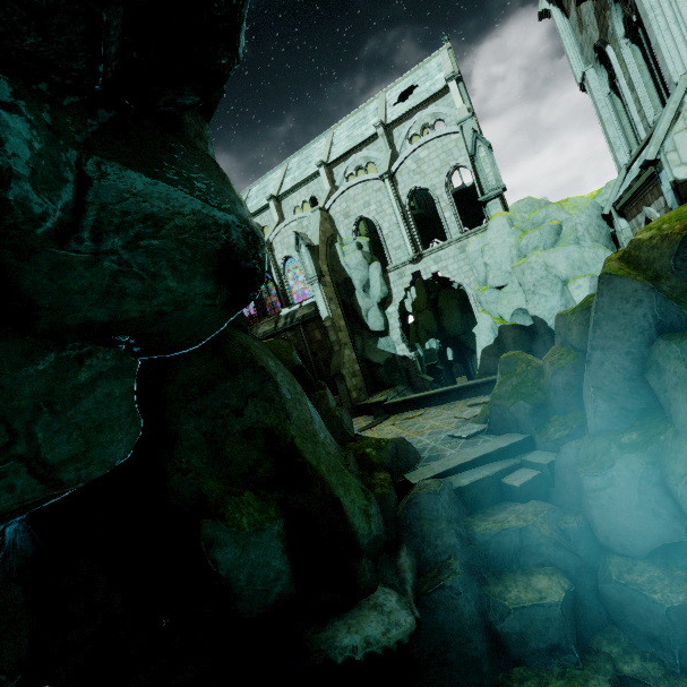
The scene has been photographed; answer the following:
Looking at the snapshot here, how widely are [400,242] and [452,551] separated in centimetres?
2205

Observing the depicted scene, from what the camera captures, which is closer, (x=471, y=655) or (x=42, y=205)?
(x=42, y=205)

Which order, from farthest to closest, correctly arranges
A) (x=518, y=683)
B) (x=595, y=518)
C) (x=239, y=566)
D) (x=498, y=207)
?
(x=498, y=207) > (x=595, y=518) > (x=518, y=683) > (x=239, y=566)

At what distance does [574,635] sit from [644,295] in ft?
21.7

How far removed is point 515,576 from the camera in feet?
24.8

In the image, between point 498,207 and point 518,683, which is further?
point 498,207

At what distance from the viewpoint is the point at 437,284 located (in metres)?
40.0

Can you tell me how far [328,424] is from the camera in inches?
430

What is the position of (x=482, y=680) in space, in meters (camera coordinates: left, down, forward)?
(-2.61, 6.31, 6.88)

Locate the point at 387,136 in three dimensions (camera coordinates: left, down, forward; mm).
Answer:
(-3538, -16596, 28854)

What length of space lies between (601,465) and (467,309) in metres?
31.9

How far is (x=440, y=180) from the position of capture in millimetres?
24524

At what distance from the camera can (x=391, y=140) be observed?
29188 millimetres

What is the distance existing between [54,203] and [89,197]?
0.47m

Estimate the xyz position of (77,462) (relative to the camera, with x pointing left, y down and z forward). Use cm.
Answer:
(324, 144, 438)

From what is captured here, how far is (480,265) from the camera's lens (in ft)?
62.9

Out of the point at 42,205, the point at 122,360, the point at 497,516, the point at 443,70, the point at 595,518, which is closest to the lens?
the point at 42,205

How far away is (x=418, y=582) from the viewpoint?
7.47 m

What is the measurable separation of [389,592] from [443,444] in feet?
19.9

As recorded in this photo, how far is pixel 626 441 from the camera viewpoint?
717 centimetres

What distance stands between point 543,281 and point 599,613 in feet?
40.1

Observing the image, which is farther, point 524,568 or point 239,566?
point 524,568

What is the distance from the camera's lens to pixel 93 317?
4.46 m
